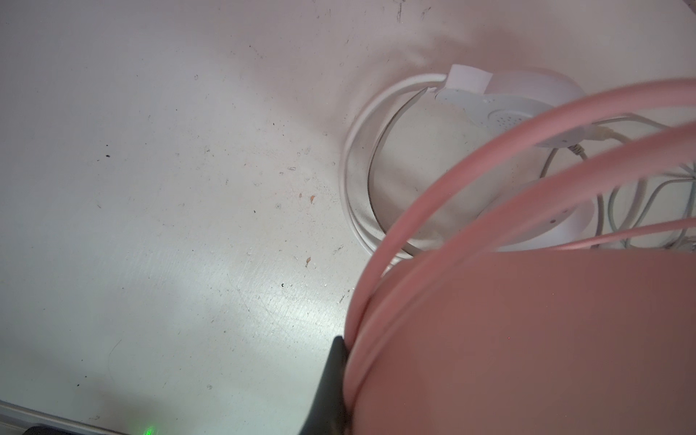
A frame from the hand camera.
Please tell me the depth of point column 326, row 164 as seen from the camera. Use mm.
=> 253 millimetres.
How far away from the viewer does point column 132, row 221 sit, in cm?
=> Roughly 23.1 centimetres.
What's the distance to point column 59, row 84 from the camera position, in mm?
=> Around 208 millimetres.
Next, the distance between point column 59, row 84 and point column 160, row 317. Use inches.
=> It comes to 8.4 inches.
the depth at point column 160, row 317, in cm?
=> Estimated at 24.6 centimetres.
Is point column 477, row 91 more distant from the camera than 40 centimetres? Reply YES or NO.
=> NO
